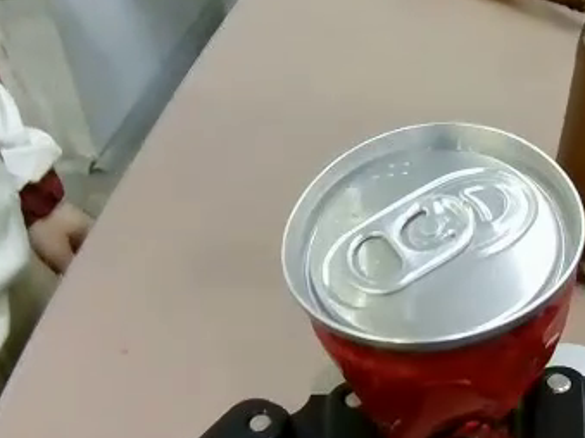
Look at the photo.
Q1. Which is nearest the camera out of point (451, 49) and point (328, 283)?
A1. point (328, 283)

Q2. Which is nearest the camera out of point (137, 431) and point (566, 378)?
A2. point (566, 378)

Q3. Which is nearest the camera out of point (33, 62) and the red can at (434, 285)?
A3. red can at (434, 285)

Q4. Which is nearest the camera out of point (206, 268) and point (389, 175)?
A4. point (389, 175)

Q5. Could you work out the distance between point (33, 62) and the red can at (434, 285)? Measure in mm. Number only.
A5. 1814

